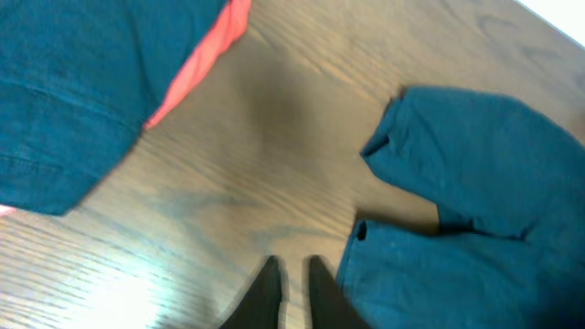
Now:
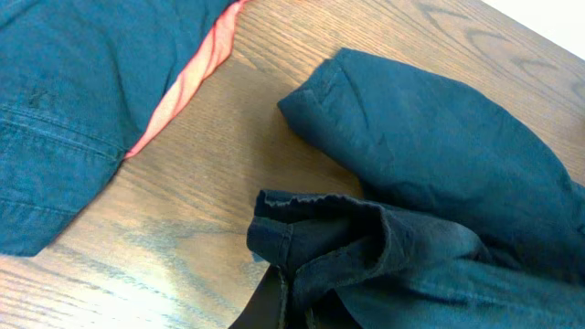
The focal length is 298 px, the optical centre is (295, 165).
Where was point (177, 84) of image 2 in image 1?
[194, 57]
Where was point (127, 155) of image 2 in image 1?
[146, 126]
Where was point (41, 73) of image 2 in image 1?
[66, 43]
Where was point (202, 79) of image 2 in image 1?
[218, 54]
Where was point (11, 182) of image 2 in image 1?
[43, 147]
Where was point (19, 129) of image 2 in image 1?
[49, 97]
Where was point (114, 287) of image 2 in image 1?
[135, 248]
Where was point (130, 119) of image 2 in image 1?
[149, 91]
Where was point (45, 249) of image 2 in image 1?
[72, 211]
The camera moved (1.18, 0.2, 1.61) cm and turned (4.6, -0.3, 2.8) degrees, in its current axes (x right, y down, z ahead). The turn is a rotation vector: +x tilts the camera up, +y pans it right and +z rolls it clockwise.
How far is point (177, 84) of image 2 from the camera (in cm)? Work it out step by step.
In image 1: (194, 57)
Lens distortion: small
Corrected for the turn = (194, 57) rotated by (-4.6, 0.3, -2.8) degrees = (194, 88)
Shift in x = 194 − 177 = 17 px
Pixels from centre = 194 − 295 = -101 px
Depth = (focal length × move right − pixels from centre × move ahead) ÷ shift = (298 × 1.18 − (-101) × 1.61) ÷ 17 = (351.64 − (-162.61)) ÷ 17 = 514.25 ÷ 17 = 30.2 cm
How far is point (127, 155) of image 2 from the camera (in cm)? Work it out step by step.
In image 1: (146, 126)
Lens distortion: small
Corrected for the turn = (146, 126) rotated by (-4.6, 0.3, -2.8) degrees = (148, 157)
Shift in x = 148 − 127 = 21 px
Pixels from centre = 148 − 295 = -147 px
Depth = (focal length × move right − pixels from centre × move ahead) ÷ shift = (298 × 1.18 − (-147) × 1.61) ÷ 21 = (351.64 − (-236.67)) ÷ 21 = 588.31 ÷ 21 = 28.0 cm
